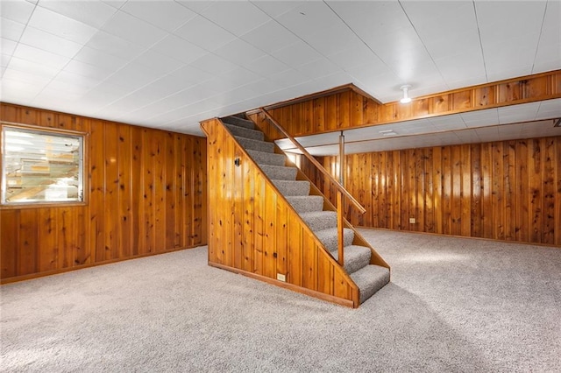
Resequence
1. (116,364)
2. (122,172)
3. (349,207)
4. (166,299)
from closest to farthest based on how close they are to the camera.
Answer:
(116,364) → (166,299) → (122,172) → (349,207)

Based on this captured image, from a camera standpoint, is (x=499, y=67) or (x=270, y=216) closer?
(x=499, y=67)

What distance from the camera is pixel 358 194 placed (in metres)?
7.96

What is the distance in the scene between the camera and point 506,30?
1.79 metres

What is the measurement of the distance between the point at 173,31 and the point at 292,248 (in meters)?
2.29

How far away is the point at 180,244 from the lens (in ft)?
16.8

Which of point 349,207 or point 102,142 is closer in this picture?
point 102,142

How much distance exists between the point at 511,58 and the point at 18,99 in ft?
16.7

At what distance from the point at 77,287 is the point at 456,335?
12.7ft

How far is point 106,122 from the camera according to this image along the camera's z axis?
422 centimetres

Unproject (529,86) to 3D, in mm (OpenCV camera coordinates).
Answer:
(2387, -964, 2611)

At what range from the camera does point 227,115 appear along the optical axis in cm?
392

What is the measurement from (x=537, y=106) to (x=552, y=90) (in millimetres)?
626

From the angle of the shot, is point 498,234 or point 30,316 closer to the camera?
point 30,316

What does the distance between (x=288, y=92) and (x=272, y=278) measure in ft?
7.09

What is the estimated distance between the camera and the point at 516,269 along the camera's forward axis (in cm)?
371

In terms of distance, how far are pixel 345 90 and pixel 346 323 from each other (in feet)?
8.73

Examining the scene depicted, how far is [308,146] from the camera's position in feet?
19.2

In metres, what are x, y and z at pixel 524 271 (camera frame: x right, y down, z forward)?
(3.23, 1.13, 3.59)

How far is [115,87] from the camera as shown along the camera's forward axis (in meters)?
2.83

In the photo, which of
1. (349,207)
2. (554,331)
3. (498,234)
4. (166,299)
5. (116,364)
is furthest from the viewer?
(349,207)

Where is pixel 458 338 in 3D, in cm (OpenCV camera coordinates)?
(133, 113, 203)

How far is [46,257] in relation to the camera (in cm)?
365
